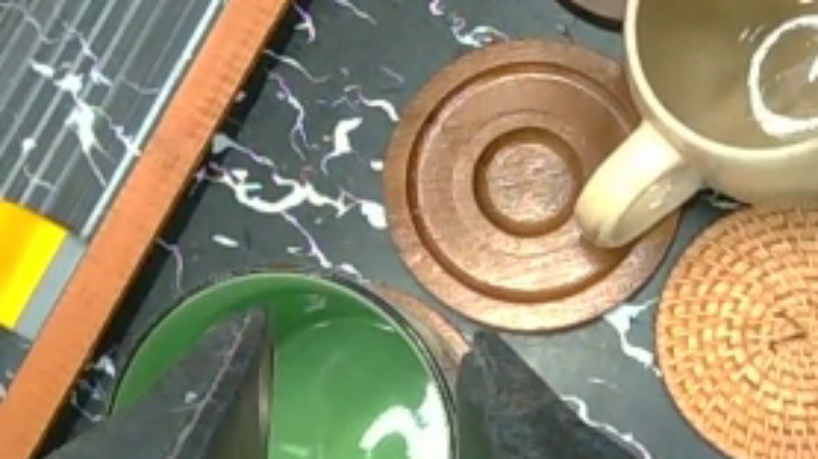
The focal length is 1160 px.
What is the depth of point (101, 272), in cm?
43.2
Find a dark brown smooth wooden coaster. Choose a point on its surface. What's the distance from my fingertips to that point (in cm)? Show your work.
Where the fingertips would meet: pixel (358, 346), depth ≈ 14.9 cm
Dark brown smooth wooden coaster: pixel (495, 148), depth ≈ 42.9 cm
Forward = object depth - fingertip depth = 42.9 - 14.9 = 28.0 cm
Right of the fingertips ≈ 4.7 cm
Down from the fingertips ≈ -3.8 cm
Distance = sqrt(forward^2 + right^2 + down^2) = sqrt(28.0^2 + 4.7^2 + (-3.8)^2) = 28.6 cm
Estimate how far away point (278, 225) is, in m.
0.447
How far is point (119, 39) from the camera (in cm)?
47.4
